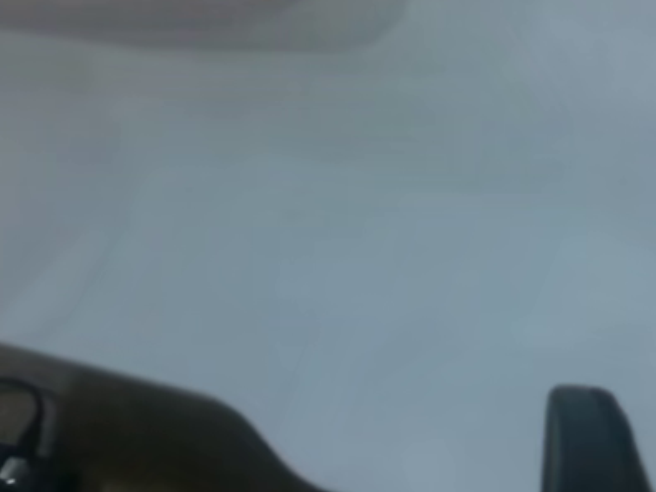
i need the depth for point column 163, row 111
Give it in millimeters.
468mm or so.
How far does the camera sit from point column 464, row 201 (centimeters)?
Estimated at 43.7cm.
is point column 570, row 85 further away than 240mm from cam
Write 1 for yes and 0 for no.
1
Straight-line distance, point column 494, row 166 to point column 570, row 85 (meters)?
About 0.052m apart.
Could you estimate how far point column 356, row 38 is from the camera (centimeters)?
Point column 356, row 38 sits about 46.7cm away.
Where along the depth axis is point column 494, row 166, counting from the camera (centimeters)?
I'd say 44.0cm.
